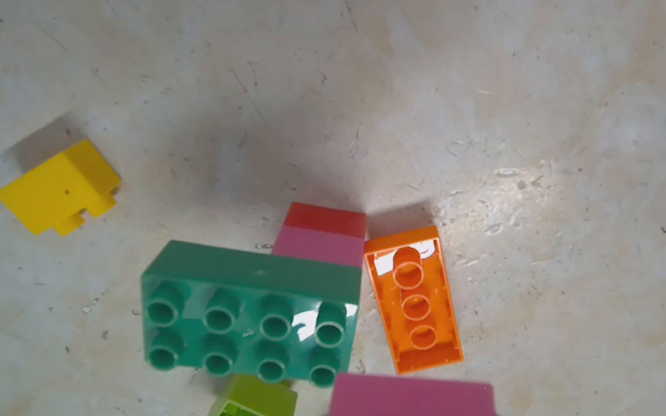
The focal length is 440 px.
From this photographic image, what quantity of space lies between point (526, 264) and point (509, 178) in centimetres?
4.2

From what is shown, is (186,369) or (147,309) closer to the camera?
(147,309)

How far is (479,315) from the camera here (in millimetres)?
203

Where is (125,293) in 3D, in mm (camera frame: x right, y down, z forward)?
(-90, 35, 218)

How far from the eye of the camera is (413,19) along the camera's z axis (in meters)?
0.152

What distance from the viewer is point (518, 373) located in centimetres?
21.6

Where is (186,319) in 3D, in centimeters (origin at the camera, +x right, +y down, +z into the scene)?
(-4.3, 3.1, 14.6)

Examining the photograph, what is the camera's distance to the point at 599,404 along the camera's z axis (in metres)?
0.220

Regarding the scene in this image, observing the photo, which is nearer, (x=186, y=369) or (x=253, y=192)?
(x=253, y=192)

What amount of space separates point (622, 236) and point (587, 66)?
76 millimetres

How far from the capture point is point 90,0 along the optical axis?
0.541ft

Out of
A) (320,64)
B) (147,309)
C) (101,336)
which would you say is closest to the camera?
(147,309)

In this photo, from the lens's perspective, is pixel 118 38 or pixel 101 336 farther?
pixel 101 336

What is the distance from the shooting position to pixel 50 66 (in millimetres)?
177

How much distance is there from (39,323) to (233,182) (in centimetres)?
11.5

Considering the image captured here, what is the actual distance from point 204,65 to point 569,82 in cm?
13.8

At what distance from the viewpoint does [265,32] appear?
0.161m

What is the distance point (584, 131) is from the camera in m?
0.160

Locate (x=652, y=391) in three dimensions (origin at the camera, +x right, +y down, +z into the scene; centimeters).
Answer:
(17.2, 9.3, 21.3)

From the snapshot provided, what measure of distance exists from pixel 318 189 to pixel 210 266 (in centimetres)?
5.6

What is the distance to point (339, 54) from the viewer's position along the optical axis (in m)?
0.161

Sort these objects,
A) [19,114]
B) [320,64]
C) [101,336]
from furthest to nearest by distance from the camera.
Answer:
[101,336] > [19,114] > [320,64]

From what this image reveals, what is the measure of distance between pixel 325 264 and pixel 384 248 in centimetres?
3.5
